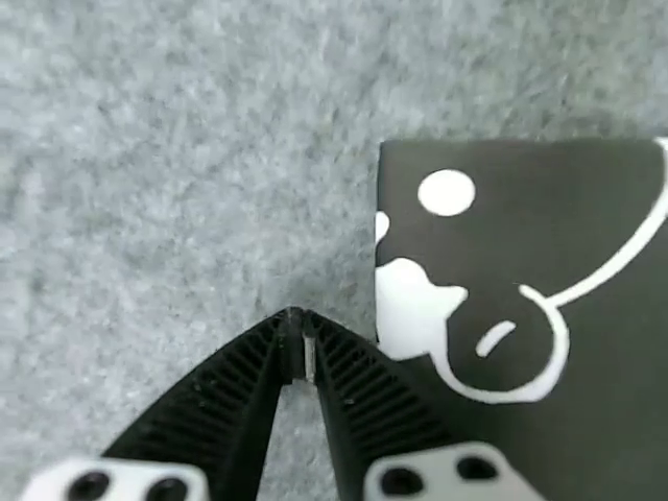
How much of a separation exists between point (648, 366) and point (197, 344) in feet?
0.415

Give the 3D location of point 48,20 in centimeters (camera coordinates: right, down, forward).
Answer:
(-6.7, -5.5, 11.8)

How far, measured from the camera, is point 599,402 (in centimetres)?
13.5

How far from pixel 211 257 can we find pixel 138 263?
19mm

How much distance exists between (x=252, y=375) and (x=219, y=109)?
0.220 feet

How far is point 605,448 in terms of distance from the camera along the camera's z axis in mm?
137

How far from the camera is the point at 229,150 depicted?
0.125 metres

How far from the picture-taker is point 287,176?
128 mm

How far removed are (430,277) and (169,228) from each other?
0.072 metres

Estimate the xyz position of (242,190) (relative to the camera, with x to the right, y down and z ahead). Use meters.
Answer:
(-0.021, -0.014, 0.127)

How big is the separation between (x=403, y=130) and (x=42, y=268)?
0.102 metres

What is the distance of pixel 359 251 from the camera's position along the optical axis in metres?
0.132

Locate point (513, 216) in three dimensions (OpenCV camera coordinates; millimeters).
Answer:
(51, -7, 127)

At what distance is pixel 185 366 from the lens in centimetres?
13.5

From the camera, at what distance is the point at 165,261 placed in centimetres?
12.9

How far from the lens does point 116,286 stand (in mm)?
130

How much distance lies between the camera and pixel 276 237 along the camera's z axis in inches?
5.13
